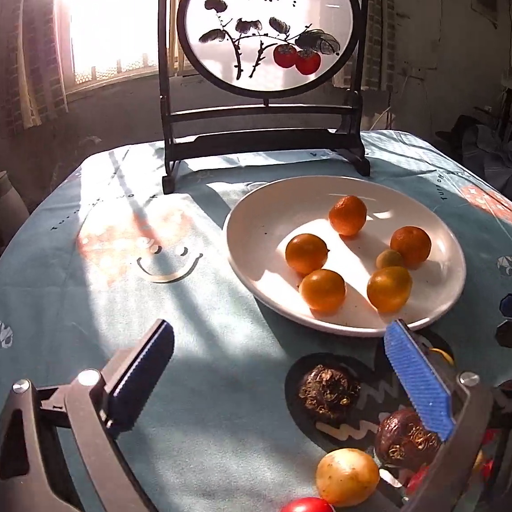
Input: How far is the red fruit at (284, 53) from where the picture was taken? In centimeters, please.
Output: about 38.0 centimetres
Input: Which is further off, the orange fruit at (346, 217) or the white plate?
Output: the white plate
Input: How far should the jaws open to grab the orange fruit at (346, 217)? In centimeters, please.
Output: about 3.9 centimetres
